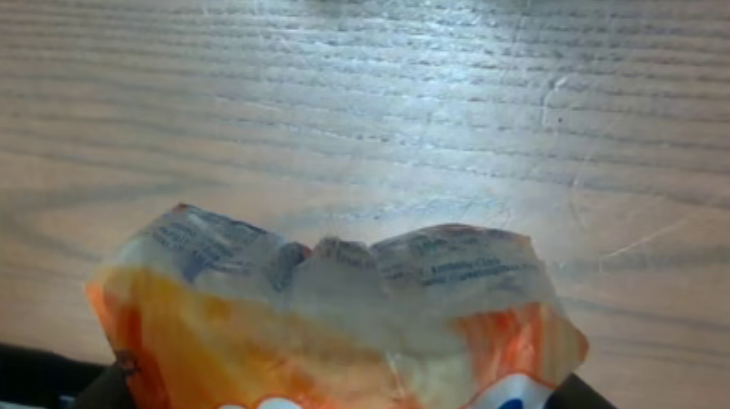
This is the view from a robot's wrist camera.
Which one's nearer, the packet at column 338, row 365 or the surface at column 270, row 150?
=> Looks like the packet at column 338, row 365.
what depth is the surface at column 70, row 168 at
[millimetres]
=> The depth is 184 mm.
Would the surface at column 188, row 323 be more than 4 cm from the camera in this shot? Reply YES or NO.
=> YES
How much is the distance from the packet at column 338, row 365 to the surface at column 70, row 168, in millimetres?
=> Around 149 mm, point to point.
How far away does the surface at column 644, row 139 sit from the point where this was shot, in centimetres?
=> That's 14.5 cm.
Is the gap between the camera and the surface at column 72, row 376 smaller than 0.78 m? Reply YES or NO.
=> YES
